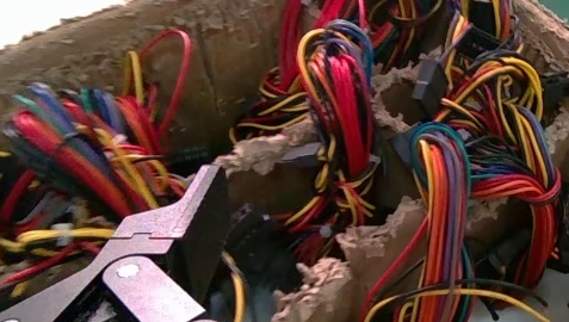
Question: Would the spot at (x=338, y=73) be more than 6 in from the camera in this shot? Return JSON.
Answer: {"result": true}

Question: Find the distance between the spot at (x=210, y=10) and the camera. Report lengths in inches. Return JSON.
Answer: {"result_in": 11.4}

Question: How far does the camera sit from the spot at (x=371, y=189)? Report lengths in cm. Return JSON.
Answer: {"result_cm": 25.3}

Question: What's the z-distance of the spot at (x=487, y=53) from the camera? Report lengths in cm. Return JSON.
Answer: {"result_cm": 22.0}

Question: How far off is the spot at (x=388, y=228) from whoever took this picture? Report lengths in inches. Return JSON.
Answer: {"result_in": 8.7}

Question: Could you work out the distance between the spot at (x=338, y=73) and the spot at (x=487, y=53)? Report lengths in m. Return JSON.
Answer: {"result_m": 0.070}

